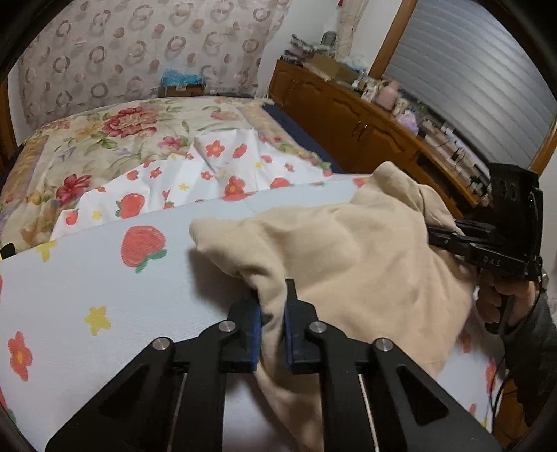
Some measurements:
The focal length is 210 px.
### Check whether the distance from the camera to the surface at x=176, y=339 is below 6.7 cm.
No

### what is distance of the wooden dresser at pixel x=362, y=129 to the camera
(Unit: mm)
1162 mm

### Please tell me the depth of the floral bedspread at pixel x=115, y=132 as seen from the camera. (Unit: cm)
61.2 cm

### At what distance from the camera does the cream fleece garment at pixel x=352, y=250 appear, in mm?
132 mm

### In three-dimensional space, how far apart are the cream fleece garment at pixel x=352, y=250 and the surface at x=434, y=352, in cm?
10.6 cm

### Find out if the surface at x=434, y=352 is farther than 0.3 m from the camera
No

